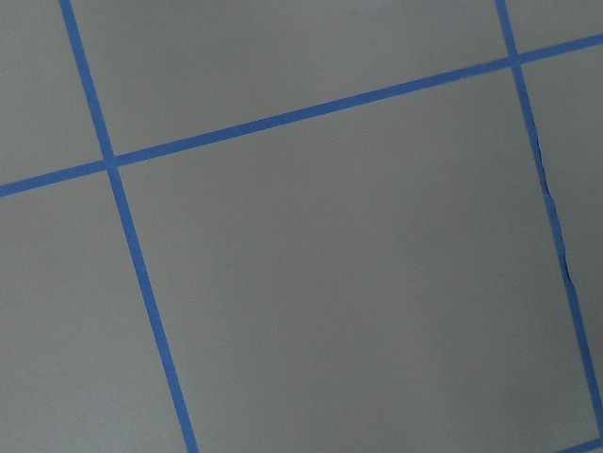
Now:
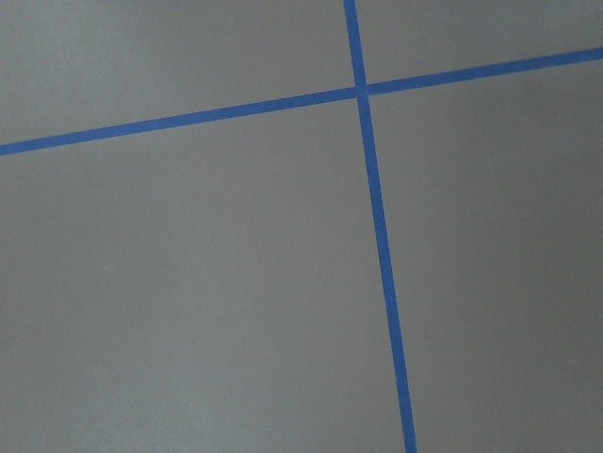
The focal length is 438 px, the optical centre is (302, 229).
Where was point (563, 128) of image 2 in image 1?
[299, 179]
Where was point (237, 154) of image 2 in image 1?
out of view
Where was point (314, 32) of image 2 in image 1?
[56, 111]
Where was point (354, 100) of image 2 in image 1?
[104, 172]
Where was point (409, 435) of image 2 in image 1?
out of view
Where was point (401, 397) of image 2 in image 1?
[189, 441]
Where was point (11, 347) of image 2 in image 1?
out of view
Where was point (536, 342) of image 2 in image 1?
[301, 370]
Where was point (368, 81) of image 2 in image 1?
[116, 153]
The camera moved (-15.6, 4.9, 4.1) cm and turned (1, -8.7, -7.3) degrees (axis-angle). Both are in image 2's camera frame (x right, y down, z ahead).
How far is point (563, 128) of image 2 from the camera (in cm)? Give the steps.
In image 1: (299, 179)
Lens distortion: small
Corrected for the turn = (299, 179) rotated by (-1, 8.7, 7.3) degrees = (372, 190)
Disparity in x = 372 - 563 = -191 px
Pixels from centre = 372 - 302 = 70 px
Depth = (focal length * move right - pixels from centre * move ahead) / disparity = (438 * (-15.6) - 70 * 4.1) / (-191) = (-6832.8 - 287) / (-191) = -7119.8 / (-191) = 37.3 cm
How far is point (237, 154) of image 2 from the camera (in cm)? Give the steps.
In image 1: out of view, so can't triangulate
Estimated depth ~ 39.3 cm
